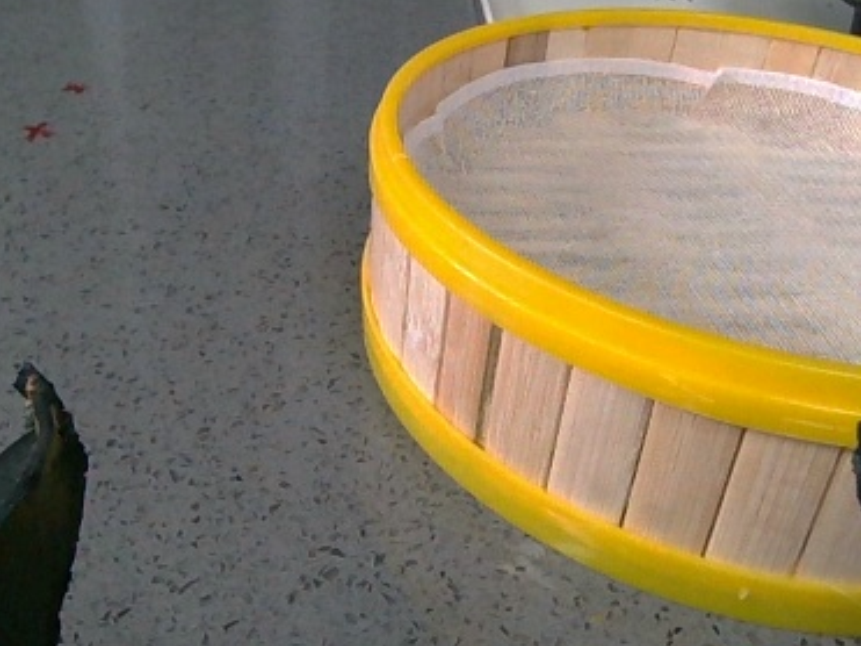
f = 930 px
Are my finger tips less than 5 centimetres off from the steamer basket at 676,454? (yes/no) no
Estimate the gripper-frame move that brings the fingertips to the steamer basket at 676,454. 5.2 centimetres right; 6.0 centimetres down; 6.5 centimetres forward
